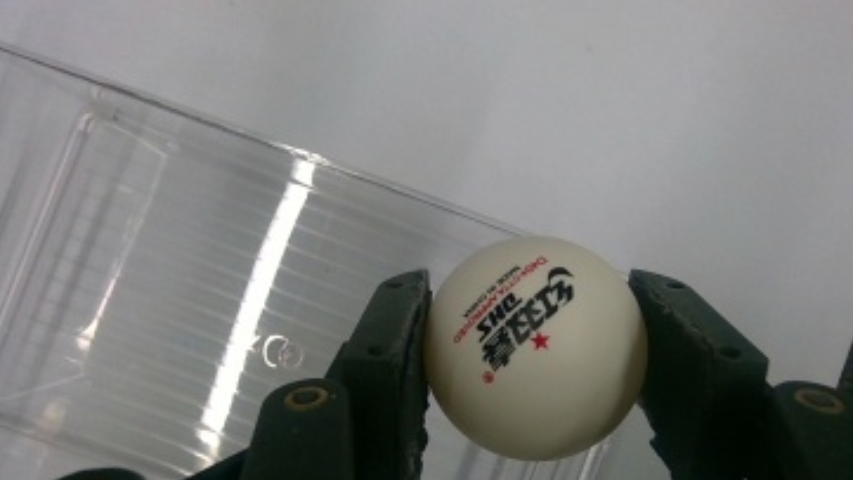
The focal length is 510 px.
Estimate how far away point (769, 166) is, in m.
0.253
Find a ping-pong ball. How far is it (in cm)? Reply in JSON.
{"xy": [535, 348], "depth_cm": 7.0}
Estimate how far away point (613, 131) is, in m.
0.249
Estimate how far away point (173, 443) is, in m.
0.239
